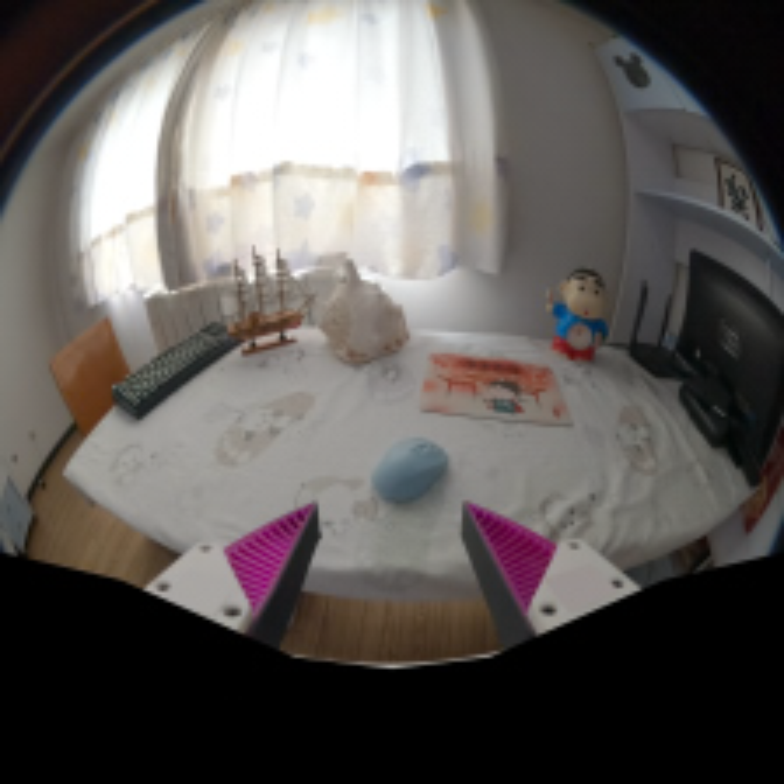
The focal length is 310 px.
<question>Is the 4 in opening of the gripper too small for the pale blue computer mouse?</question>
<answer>no</answer>
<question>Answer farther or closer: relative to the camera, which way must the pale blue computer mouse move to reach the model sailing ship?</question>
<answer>farther</answer>
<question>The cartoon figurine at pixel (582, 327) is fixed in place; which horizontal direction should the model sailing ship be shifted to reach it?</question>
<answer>right</answer>
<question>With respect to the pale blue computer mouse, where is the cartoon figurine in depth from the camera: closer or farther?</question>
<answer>farther</answer>
